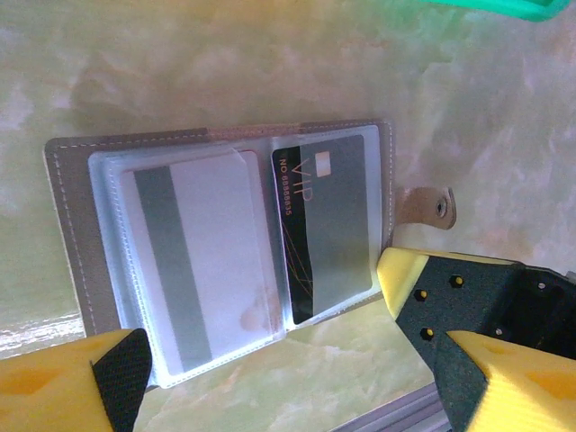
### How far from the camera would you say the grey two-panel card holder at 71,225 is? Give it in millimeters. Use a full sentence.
Along the camera's viewing axis, the grey two-panel card holder at 71,225 is 129 millimetres out.

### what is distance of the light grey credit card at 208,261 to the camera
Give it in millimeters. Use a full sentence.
The distance from the camera to the light grey credit card at 208,261 comes out to 145 millimetres.

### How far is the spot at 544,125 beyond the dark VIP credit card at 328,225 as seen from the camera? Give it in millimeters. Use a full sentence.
Taking the dark VIP credit card at 328,225 as the reference, the spot at 544,125 is farther away by 96 millimetres.

